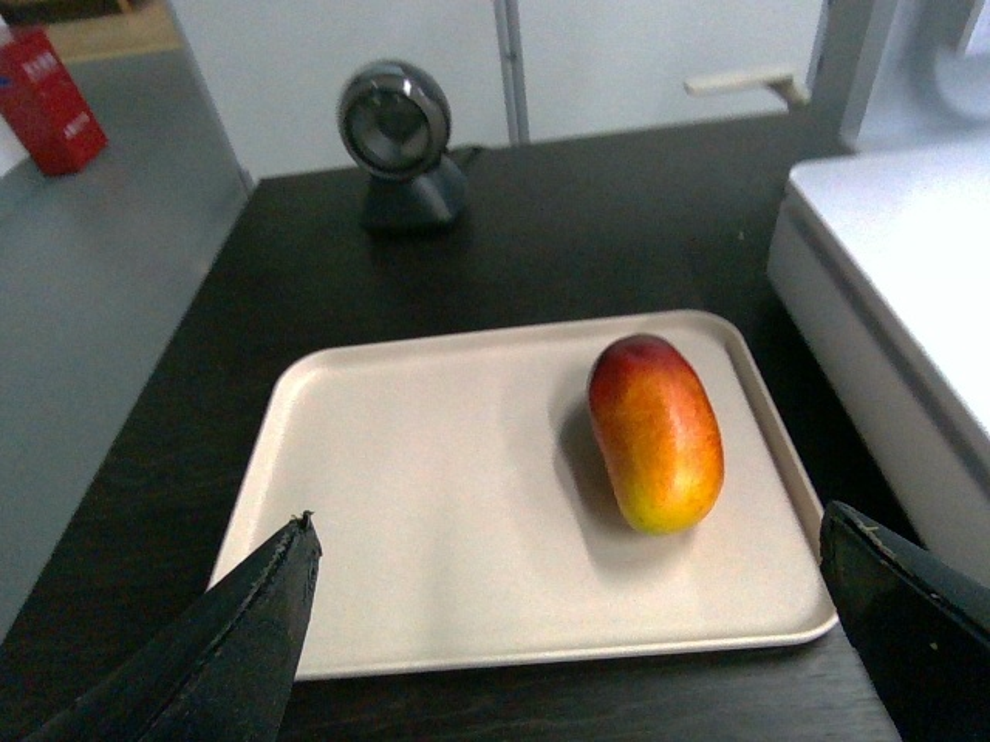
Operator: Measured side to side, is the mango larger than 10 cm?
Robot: no
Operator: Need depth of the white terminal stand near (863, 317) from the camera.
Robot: 29.7 cm
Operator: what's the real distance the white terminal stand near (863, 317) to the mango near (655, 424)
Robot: 11.4 cm
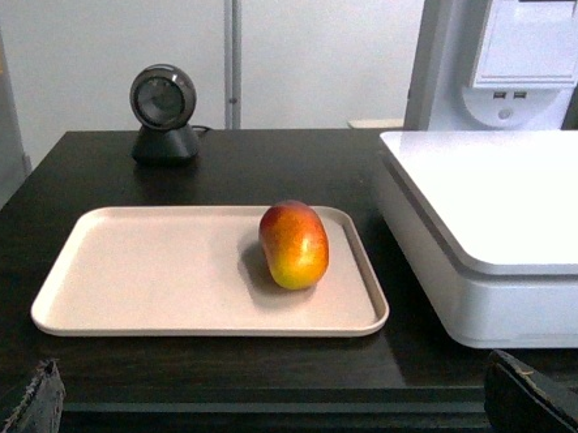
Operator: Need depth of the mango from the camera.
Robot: 46.7 cm
